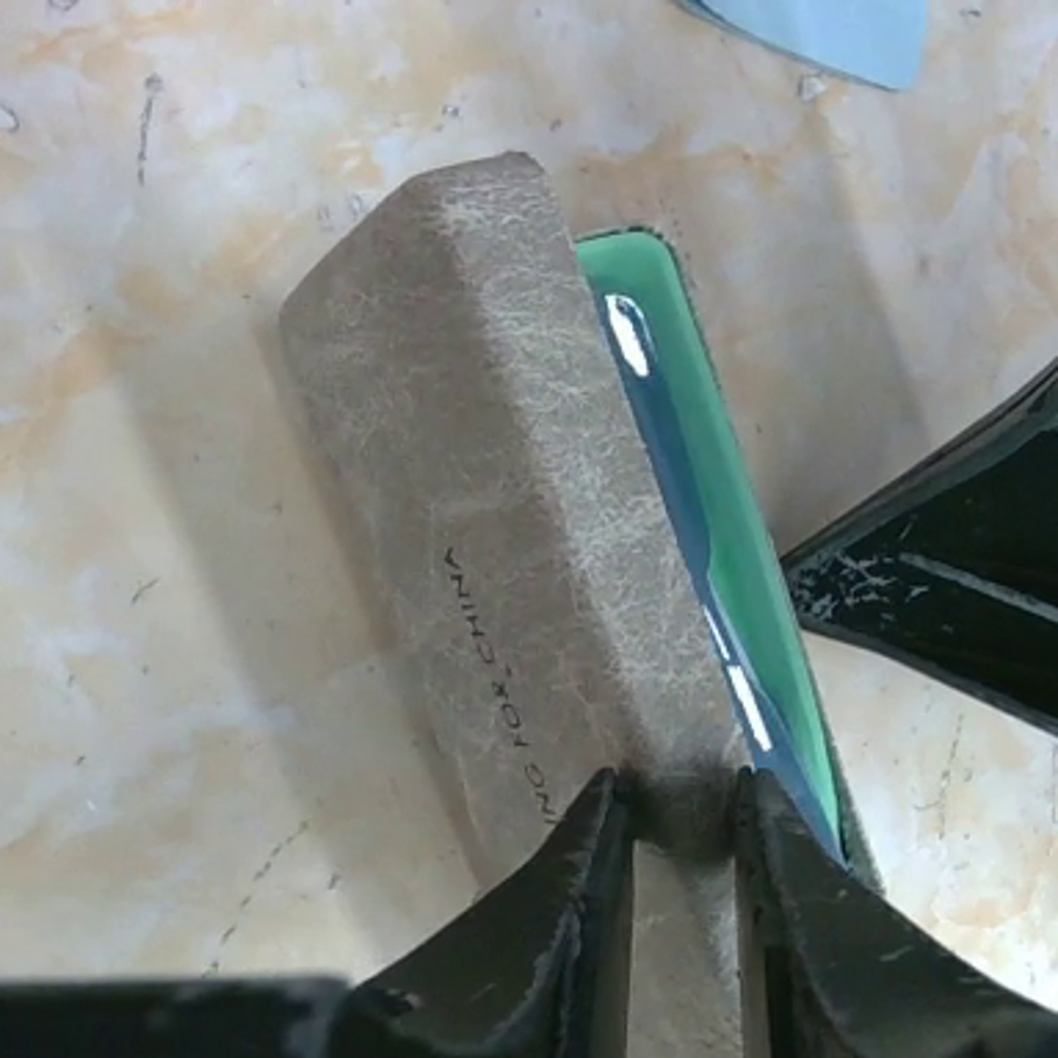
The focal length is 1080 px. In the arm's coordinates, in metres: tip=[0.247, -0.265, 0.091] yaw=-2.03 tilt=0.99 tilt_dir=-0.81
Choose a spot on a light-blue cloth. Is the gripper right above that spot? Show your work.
Light-blue cloth: at (866, 37)
Where the gripper would land: (686, 797)
Error right in the picture ≈ 0.085 m
Error up in the picture ≈ 0.171 m
Picture right, in the arm's axes = (cos(yaw), sin(yaw)) = (cos(-2.03), sin(-2.03)) = (-0.443, -0.896)
Picture up, in the arm's axes = (-sin(yaw), cos(yaw)) = (0.896, -0.443)
Move = error right × picture right + error up × picture up = 0.085 × (-0.443, -0.896) + 0.171 × (0.896, -0.443) = (0.116, -0.152) m
Goal = tip + move = (0.247, -0.265) + (0.116, -0.152) = (0.363, -0.417) m
Distance to move = √(0.116² + (-0.152)²) = 0.191 m
Lined up (within 0.02 m)? 0.191 ≥ 0.02, so no
